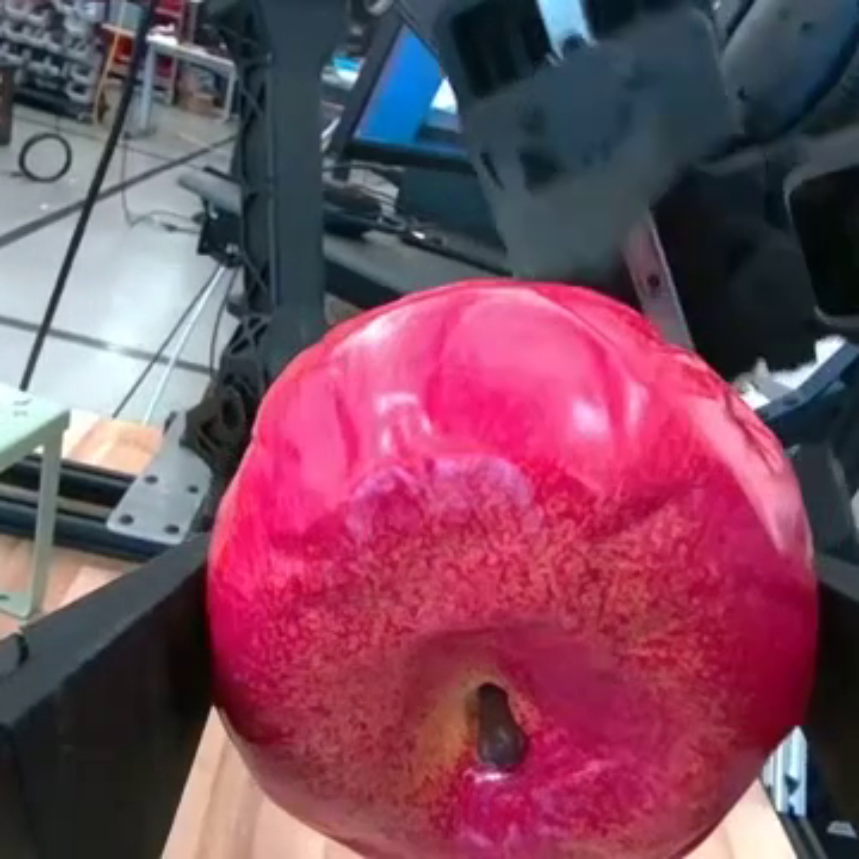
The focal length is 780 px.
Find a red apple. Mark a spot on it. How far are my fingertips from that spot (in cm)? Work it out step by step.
Where the fingertips would meet: at (498, 571), depth ~ 11.0 cm
Red apple: at (511, 588), depth ~ 7.5 cm
Forward = object depth - fingertip depth = 7.5 - 11.0 = -3.5 cm
Right of the fingertips ~ -0.2 cm
Down from the fingertips ~ -0.4 cm
Distance = sqrt(forward**2 + right**2 + down**2) = sqrt((-3.5)**2 + (-0.2)**2 + (-0.4)**2) = 3.5 cm
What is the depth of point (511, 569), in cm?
7.5
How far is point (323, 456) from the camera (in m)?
0.080
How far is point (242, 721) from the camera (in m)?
0.087
